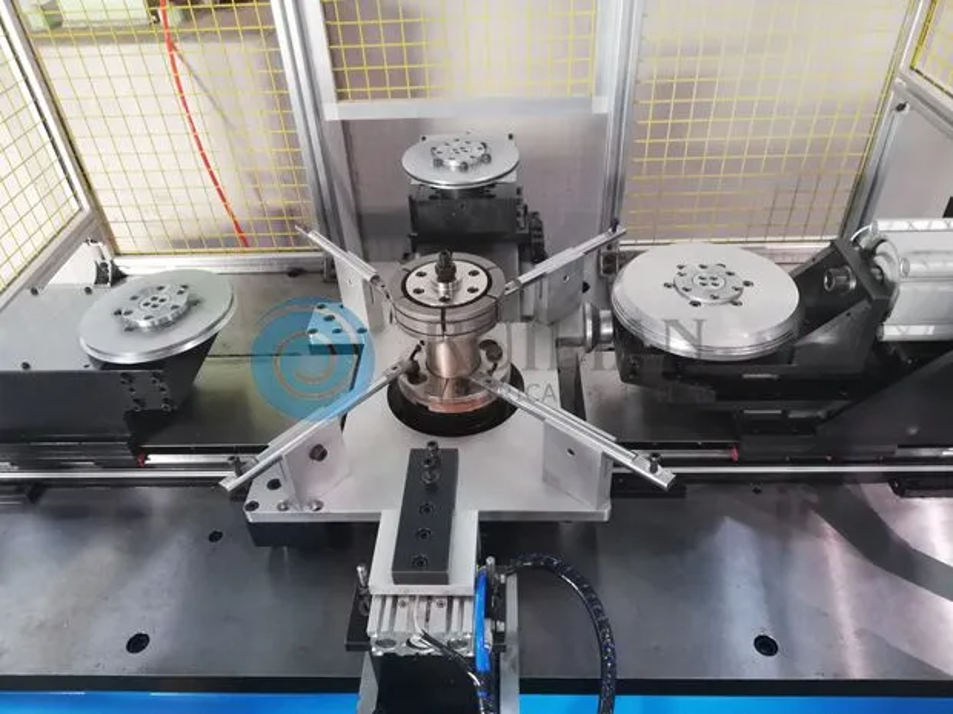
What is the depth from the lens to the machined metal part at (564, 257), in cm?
124.2
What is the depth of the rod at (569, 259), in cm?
124.2
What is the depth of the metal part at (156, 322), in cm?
108.8
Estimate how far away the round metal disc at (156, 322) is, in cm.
108.8
